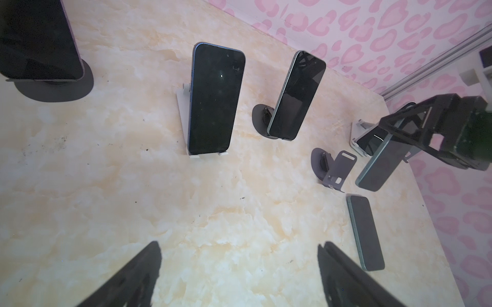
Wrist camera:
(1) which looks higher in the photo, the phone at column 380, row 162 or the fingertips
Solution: The phone at column 380, row 162 is higher in the photo.
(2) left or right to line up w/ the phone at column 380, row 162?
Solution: Should be right.
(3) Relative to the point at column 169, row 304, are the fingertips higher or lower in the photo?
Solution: The fingertips are higher in the photo.
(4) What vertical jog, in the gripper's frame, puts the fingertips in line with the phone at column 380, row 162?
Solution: Move the gripper 62 millimeters down.
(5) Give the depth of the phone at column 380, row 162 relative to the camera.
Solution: I'd estimate 305 millimeters.
